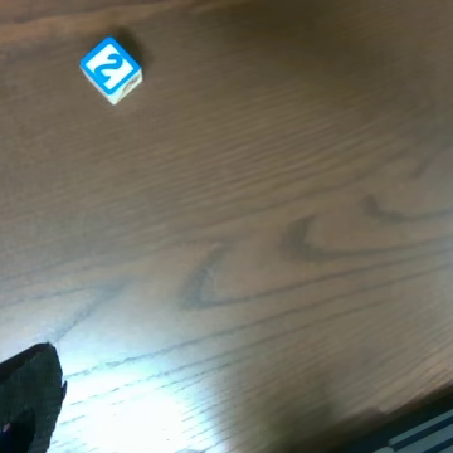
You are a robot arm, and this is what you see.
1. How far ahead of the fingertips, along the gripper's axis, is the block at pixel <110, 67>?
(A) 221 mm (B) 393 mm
A
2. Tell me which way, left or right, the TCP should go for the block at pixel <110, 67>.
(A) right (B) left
B
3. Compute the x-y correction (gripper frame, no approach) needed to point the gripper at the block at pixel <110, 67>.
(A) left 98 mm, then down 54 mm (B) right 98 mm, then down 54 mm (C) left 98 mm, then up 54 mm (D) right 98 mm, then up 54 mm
C
